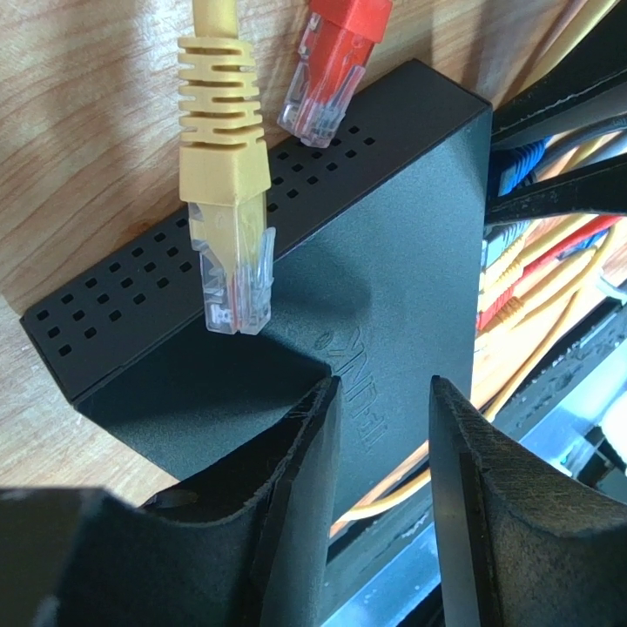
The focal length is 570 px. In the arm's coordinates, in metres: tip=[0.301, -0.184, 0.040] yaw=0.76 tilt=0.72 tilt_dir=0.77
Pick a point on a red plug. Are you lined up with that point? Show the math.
Red plug: pixel (335, 44)
Going straight down, the gripper lands at: (356, 366)
Offset right in the picture ≈ 0.007 m, after correcting for the viewing angle (in raw pixels, the point is left of the landing spot)
Offset up in the picture ≈ 0.080 m
Picture right, in the arm's axes = (cos(yaw), sin(yaw)) = (cos(0.76), sin(0.76)) = (0.725, 0.689)
Picture up, in the arm's axes = (-sin(yaw), cos(yaw)) = (-0.689, 0.725)
Move = offset right * picture right + offset up * picture up = 0.007 * (0.725, 0.689) + 0.080 * (-0.689, 0.725) = (-0.050, 0.063) m
New position = tip + move = (0.301, -0.184) + (-0.050, 0.063) = (0.251, -0.121) m
Length of the move = sqrt((-0.050)^2 + 0.063^2) = 0.080 m
Lined up (within 0.02 m)? 0.080 >= 0.02, so no
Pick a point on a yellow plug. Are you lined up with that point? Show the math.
Yellow plug: pixel (223, 149)
Going straight down, the gripper lands at: (356, 366)
Offset right in the picture ≈ -0.025 m
Offset up in the picture ≈ 0.080 m
Picture right, in the arm's axes = (cos(yaw), sin(yaw)) = (cos(0.76), sin(0.76)) = (0.725, 0.689)
Picture up, in the arm's axes = (-sin(yaw), cos(yaw)) = (-0.689, 0.725)
Move = offset right * picture right + offset up * picture up = -0.025 * (0.725, 0.689) + 0.080 * (-0.689, 0.725) = (-0.073, 0.041) m
New position = tip + move = (0.301, -0.184) + (-0.073, 0.041) = (0.228, -0.143) m
Length of the move = sqrt((-0.073)^2 + 0.041^2) = 0.084 m
Lined up (within 0.02 m)? 0.084 >= 0.02, so no
